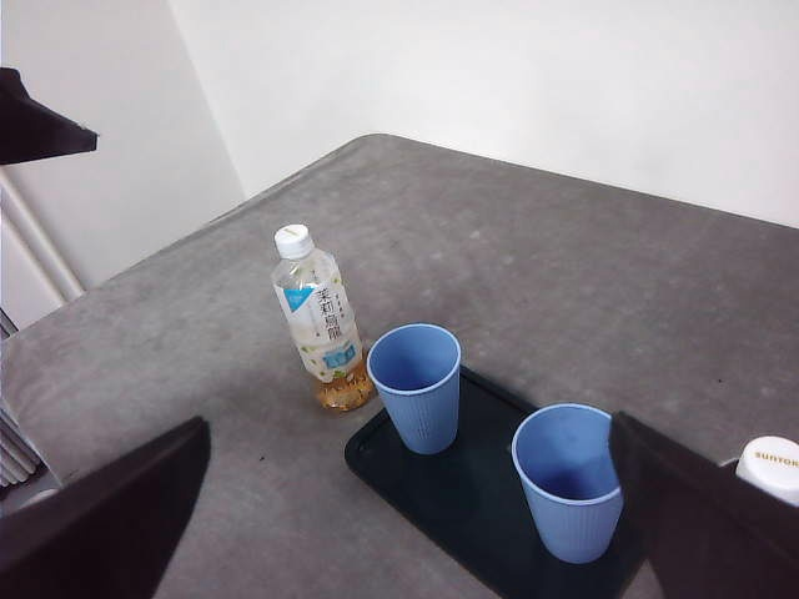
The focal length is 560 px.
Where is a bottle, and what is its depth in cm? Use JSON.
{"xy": [306, 280], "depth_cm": 49.2}
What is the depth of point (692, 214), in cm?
75.0
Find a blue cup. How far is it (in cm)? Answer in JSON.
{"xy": [415, 361], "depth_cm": 53.2}
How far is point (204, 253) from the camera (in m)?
0.88
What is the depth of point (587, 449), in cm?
43.6
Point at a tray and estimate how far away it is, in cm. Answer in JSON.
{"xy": [462, 496], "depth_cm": 49.7}
